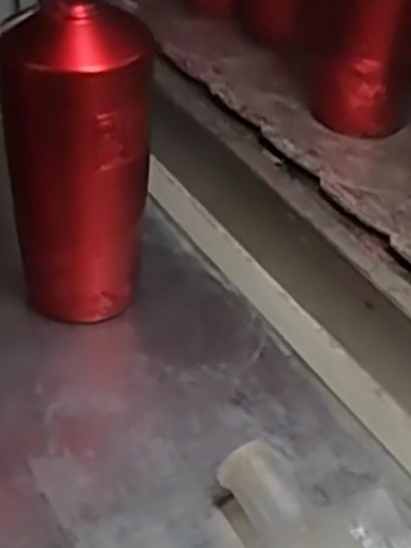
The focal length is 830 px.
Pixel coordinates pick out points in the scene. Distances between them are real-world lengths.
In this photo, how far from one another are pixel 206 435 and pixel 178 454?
22mm

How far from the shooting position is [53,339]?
20.40 inches

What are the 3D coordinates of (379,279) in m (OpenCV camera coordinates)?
(0.112, 0.004, 0.530)

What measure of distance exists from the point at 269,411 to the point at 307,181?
0.205 metres

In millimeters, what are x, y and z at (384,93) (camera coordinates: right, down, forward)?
(139, -140, 649)

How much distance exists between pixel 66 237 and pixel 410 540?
25.7 cm

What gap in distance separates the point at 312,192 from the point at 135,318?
16.4 centimetres

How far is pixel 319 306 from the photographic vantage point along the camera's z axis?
1.931 feet

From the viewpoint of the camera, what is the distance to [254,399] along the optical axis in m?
0.496

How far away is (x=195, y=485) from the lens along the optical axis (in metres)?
0.445

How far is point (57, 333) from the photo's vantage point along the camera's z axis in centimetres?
52.3

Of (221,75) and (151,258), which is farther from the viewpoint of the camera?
(221,75)

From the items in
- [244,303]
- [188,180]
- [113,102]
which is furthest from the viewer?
[188,180]

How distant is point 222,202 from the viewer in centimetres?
69.0

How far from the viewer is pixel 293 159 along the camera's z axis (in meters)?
0.639

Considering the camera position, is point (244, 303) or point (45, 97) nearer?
point (45, 97)

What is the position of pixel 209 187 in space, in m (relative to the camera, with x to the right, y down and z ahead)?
(0.004, -0.073, 0.701)

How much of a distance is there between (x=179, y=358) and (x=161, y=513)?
0.110 metres

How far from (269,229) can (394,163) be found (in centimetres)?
11.9

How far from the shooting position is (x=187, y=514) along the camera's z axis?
43.4 cm

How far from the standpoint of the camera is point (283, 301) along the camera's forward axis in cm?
60.9

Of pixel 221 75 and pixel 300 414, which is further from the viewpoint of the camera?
pixel 221 75

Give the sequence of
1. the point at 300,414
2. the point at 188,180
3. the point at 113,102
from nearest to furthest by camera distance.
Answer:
1. the point at 113,102
2. the point at 300,414
3. the point at 188,180
